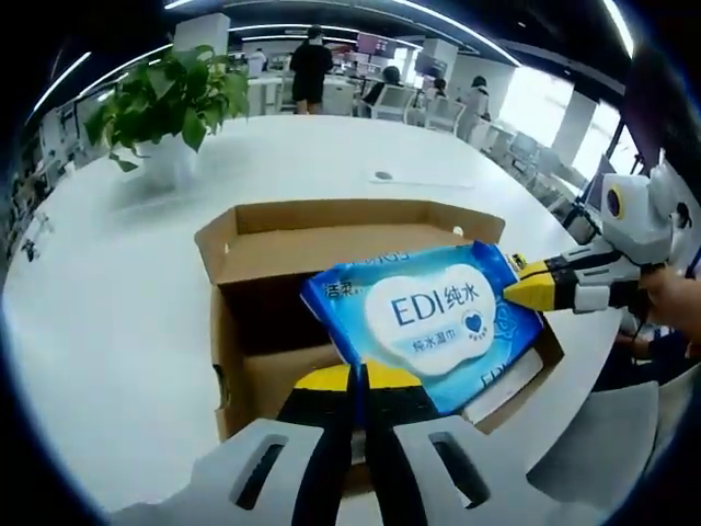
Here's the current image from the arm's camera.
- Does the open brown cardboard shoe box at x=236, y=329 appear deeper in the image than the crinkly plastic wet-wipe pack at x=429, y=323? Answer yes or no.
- yes
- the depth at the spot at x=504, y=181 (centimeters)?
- Its depth is about 72.0 cm.
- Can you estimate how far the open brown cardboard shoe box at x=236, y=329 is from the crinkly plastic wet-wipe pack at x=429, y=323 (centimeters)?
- roughly 15.5 cm
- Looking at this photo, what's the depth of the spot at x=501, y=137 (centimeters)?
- About 360.2 cm from the camera.
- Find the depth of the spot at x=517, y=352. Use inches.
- The camera is 5.5 in from the spot at x=517, y=352.
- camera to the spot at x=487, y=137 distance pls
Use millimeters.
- 3619 mm from the camera.
